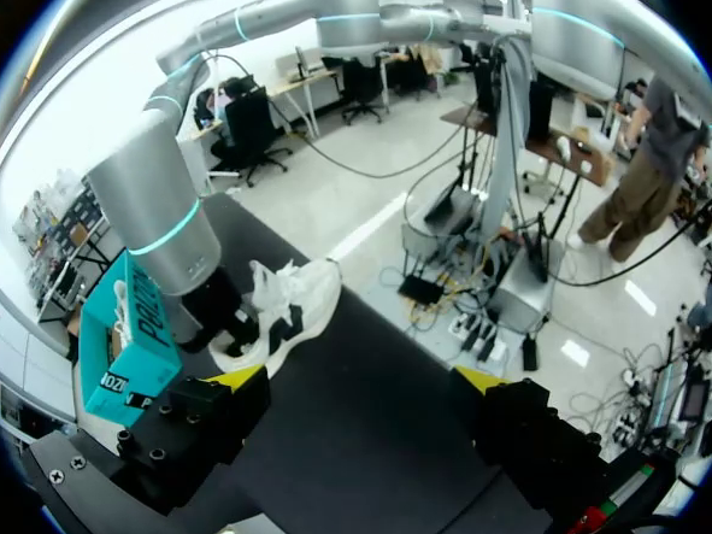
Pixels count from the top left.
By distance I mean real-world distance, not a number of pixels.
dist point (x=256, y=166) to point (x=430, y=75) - 125.3 inches
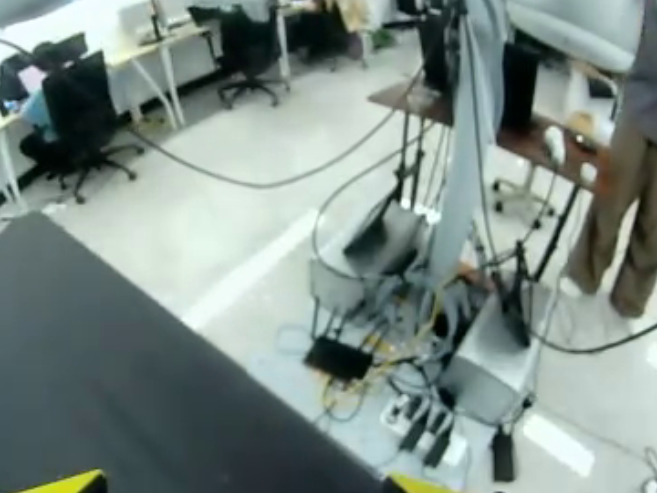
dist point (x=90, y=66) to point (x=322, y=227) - 64.7 inches
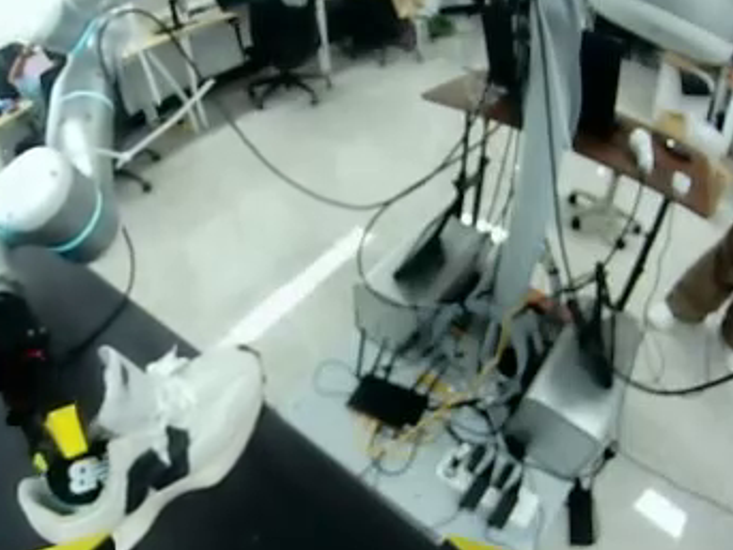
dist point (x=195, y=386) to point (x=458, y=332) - 38.6 inches
